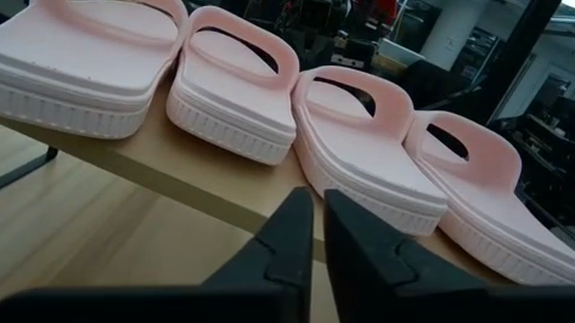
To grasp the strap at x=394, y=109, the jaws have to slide right.
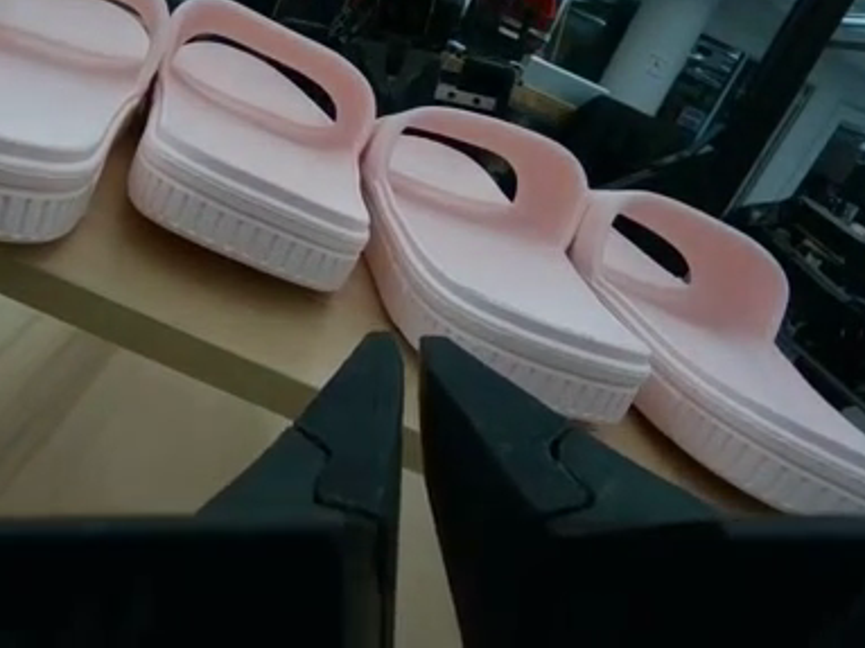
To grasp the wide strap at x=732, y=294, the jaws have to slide right.
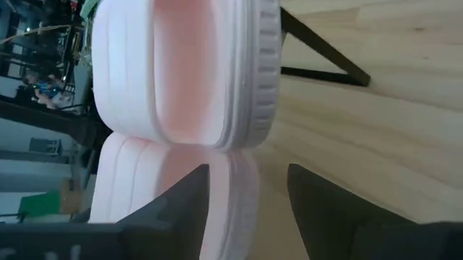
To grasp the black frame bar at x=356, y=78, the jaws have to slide right.
